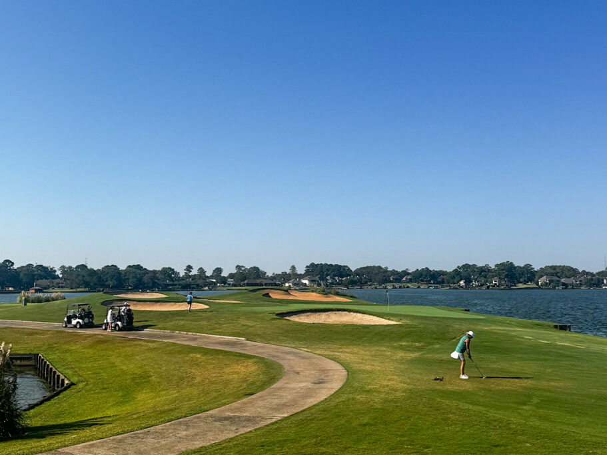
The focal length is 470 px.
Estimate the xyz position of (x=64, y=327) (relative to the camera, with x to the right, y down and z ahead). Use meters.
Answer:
(-21.44, 9.00, 41.76)

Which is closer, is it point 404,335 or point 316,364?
point 316,364

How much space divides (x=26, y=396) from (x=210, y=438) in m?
19.4

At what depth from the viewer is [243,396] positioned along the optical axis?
1780 centimetres

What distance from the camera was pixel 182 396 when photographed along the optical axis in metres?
20.6

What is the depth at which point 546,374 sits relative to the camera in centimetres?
2124

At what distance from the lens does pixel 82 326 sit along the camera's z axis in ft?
134

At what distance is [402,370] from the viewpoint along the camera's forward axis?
21920mm

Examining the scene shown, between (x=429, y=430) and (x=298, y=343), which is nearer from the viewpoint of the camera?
(x=429, y=430)

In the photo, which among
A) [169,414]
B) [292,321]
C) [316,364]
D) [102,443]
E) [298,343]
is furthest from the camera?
[292,321]

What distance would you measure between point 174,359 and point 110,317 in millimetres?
13838

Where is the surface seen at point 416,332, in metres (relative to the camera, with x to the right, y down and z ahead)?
(8.33, 7.78, 34.55)

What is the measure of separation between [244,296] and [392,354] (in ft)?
172

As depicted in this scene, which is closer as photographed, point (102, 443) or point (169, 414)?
point (102, 443)

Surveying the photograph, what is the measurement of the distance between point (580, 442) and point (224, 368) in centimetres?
1669

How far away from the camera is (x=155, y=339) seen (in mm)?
33878

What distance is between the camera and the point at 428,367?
74.8 feet

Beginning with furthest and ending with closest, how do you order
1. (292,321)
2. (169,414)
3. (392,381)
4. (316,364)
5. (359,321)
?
1. (359,321)
2. (292,321)
3. (316,364)
4. (392,381)
5. (169,414)

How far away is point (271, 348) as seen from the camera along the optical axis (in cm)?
2874

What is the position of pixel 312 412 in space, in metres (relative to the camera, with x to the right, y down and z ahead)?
(0.27, 5.88, 14.89)

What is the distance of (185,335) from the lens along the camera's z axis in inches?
1396

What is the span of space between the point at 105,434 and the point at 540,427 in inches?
484

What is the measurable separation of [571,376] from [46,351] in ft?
110
